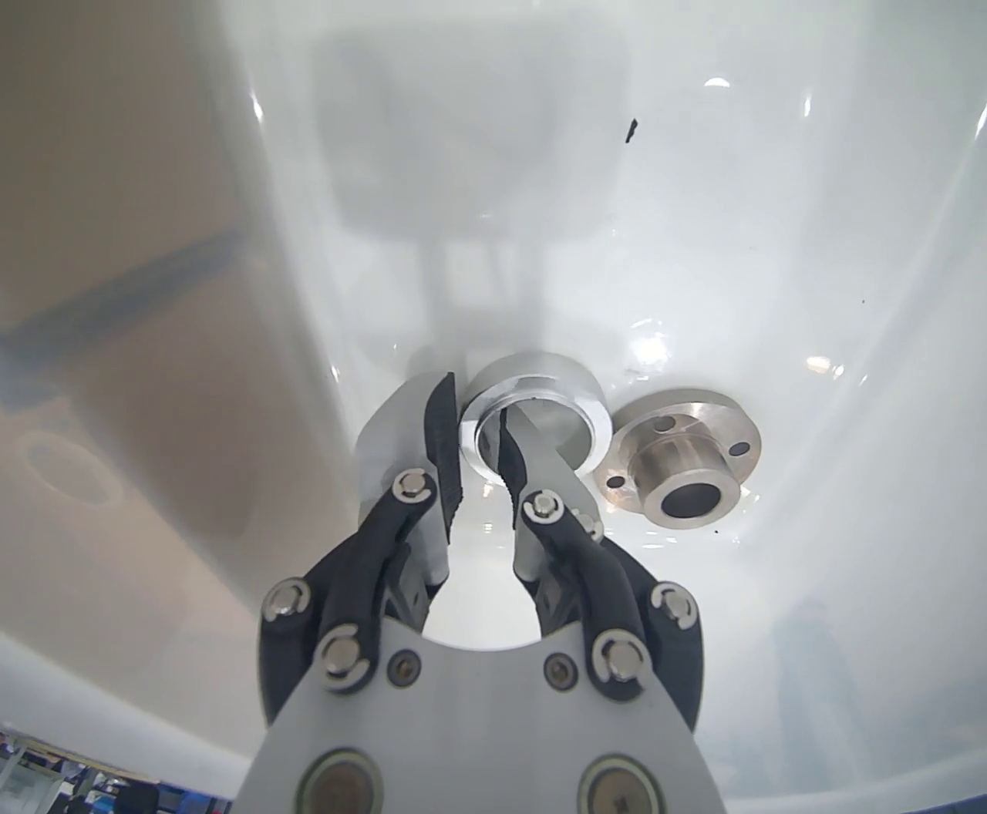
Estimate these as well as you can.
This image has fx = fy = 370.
gripper opening for the hub:
1.7 inches.
distance between the tray located at column 695, row 193 and the hub located at column 682, row 470:
2.9 inches.
